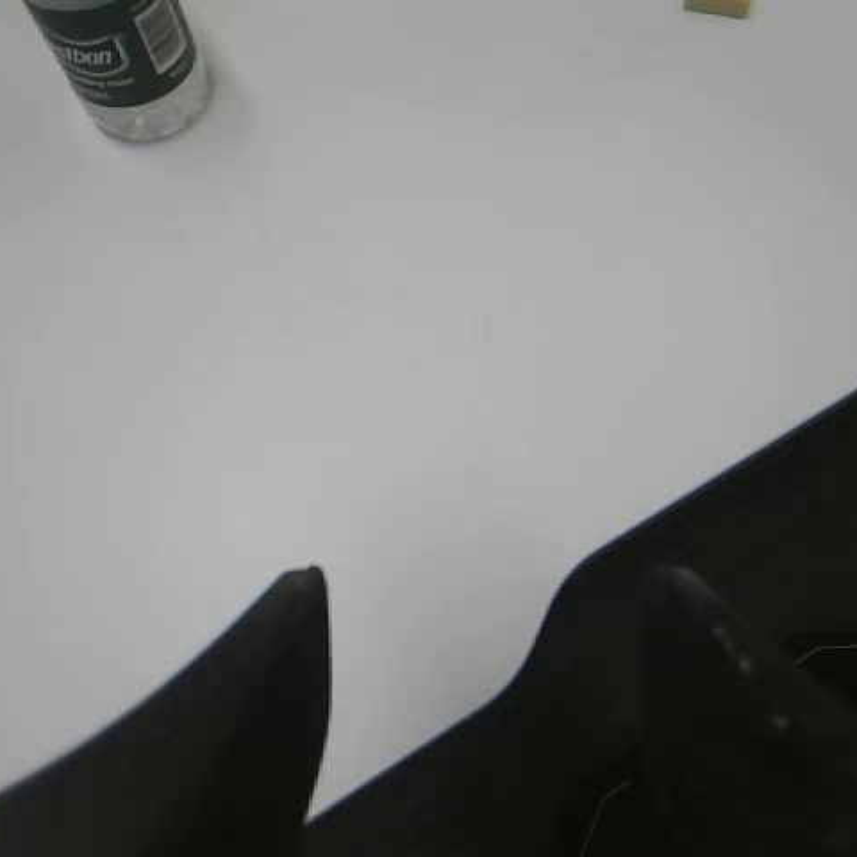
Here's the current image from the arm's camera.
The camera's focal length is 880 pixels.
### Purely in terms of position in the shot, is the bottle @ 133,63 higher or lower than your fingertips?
higher

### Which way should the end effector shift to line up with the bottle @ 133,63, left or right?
left

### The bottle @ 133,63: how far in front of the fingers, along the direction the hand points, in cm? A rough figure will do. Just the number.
29

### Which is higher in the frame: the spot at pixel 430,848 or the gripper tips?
the gripper tips

